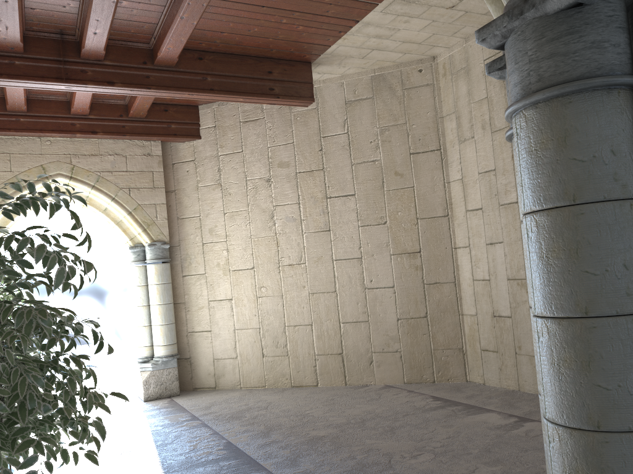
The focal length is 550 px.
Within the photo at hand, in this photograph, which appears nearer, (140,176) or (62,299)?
(140,176)

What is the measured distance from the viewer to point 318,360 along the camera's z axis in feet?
19.6

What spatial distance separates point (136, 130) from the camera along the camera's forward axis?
6.10 metres

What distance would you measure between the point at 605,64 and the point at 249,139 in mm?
5401

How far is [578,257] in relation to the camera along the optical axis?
3.68ft

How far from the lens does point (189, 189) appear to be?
647 cm

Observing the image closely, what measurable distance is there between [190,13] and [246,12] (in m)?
0.59

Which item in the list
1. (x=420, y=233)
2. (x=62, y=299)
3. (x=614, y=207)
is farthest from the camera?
(x=62, y=299)

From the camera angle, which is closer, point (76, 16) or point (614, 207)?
point (614, 207)

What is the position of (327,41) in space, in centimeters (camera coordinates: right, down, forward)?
(10, -202, 500)

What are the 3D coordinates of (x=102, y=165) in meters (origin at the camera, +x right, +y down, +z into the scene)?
(-2.36, -1.07, 6.03)

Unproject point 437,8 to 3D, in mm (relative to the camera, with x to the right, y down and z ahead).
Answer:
(1010, -2128, 4578)

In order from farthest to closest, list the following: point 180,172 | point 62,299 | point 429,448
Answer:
point 62,299
point 180,172
point 429,448

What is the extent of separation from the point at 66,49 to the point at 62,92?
53.3 inches

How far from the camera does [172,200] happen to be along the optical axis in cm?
654

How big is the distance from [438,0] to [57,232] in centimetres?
572

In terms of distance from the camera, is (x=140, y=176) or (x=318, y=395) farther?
(x=140, y=176)

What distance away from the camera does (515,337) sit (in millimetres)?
4937

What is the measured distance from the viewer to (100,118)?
19.5ft

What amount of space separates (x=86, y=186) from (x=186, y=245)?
1266 mm

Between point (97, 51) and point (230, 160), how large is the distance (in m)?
2.14

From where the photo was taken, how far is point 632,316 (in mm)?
1094

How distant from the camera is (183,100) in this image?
6212 millimetres
